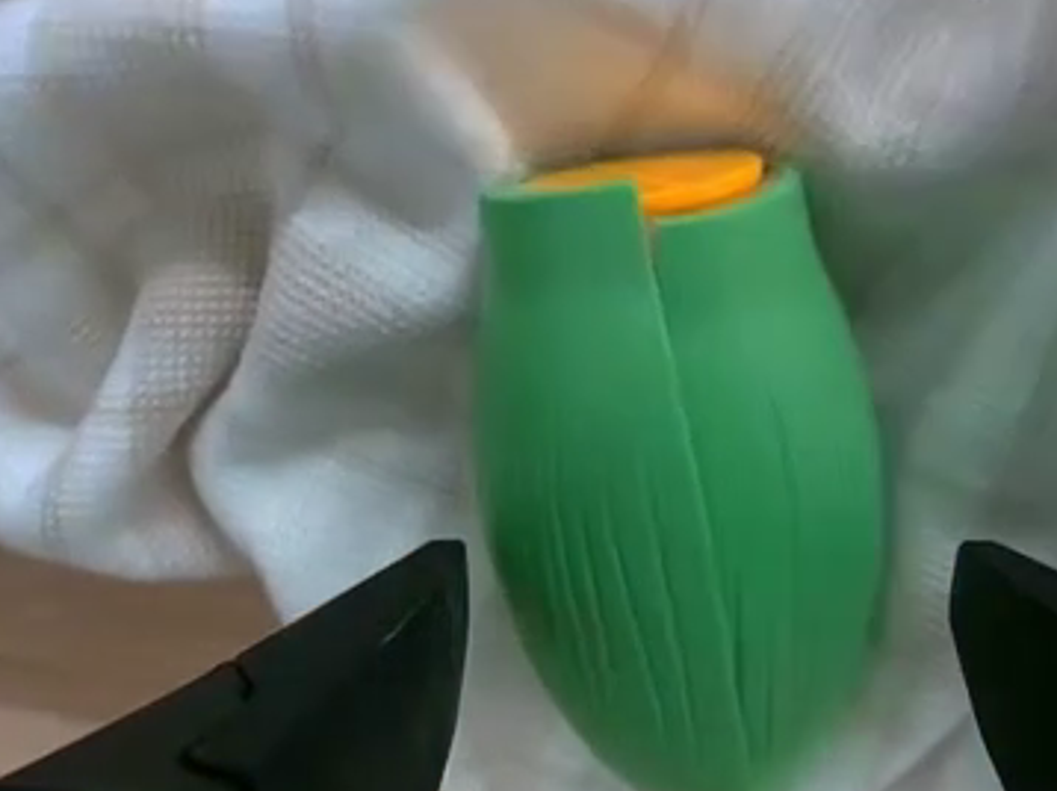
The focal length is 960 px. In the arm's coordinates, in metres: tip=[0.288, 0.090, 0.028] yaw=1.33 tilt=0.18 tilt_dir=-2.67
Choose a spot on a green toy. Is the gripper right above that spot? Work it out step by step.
Green toy: at (680, 435)
Going straight down, the gripper lands at: (731, 591)
Offset right in the picture ~ -0.005 m
Offset up in the picture ~ 0.019 m
Picture right, in the arm's axes = (cos(yaw), sin(yaw)) = (cos(1.33), sin(1.33)) = (0.238, 0.971)
Picture up, in the arm's axes = (-sin(yaw), cos(yaw)) = (-0.971, 0.238)
Move = offset right * picture right + offset up * picture up = -0.005 * (0.238, 0.971) + 0.019 * (-0.971, 0.238) = (-0.020, 0.000) m
Target = tip + move = (0.288, 0.090) + (-0.020, 0.000) = (0.268, 0.090) m
Length of the move = sqrt((-0.020)**2 + 0.000**2) = 0.02000 m
Lined up (within 0.02 m)? 0.02000 >= 0.02, so no
